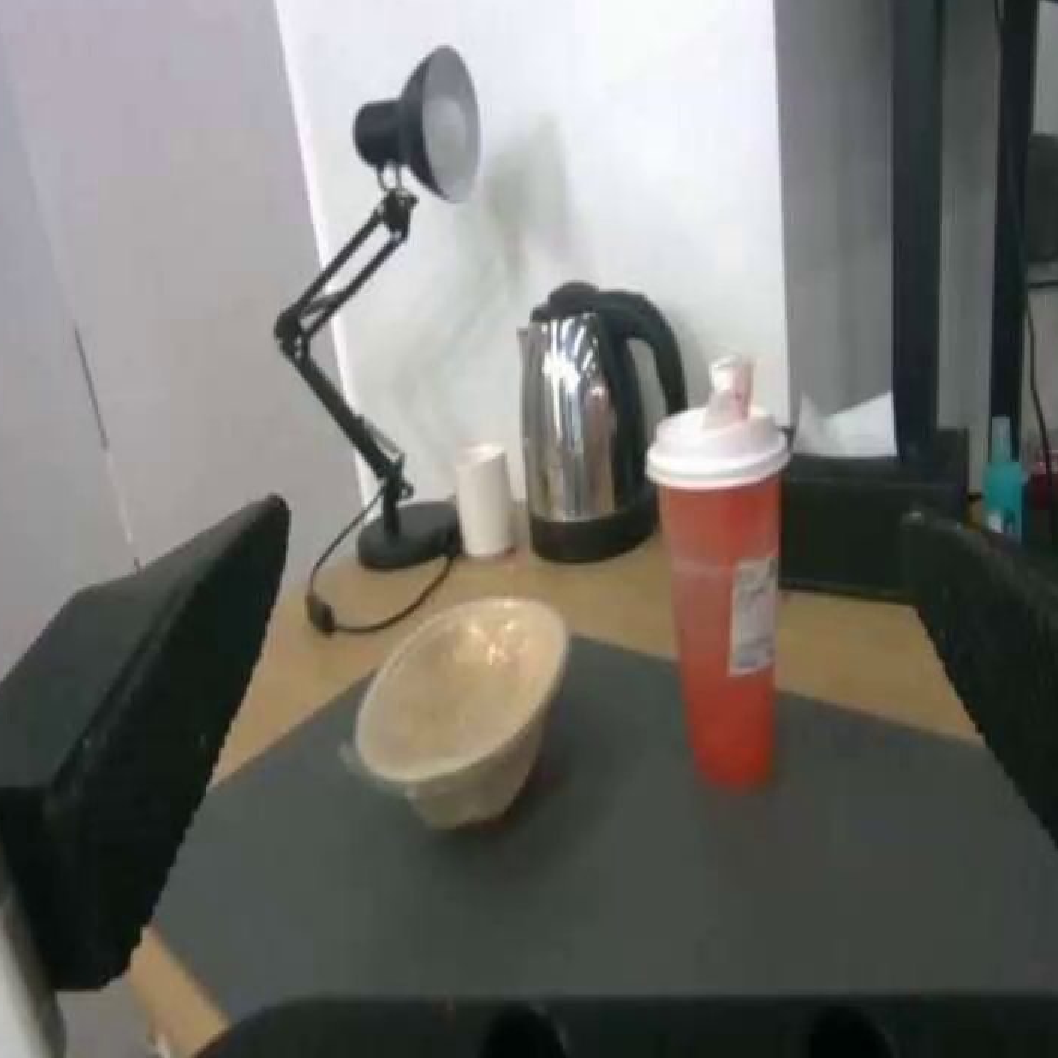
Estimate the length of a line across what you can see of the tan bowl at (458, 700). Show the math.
Actual span ≈ 18.4 cm
Edges: (420, 816), (494, 596)
Span in pixels = √((494 - 420)² + (816 - 596)²) = 232 px
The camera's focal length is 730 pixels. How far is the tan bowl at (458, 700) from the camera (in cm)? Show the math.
Distance = focal length · actual span / span in pixels = 730 · 18.4 / 232 = 57.9 cm
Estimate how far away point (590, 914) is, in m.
0.43
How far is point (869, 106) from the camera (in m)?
0.85
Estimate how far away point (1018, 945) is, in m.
0.37
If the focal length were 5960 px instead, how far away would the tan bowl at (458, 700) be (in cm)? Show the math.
Distance = focal length · actual span / span in pixels = 5960 · 18.4 / 232 = 472.7 cm
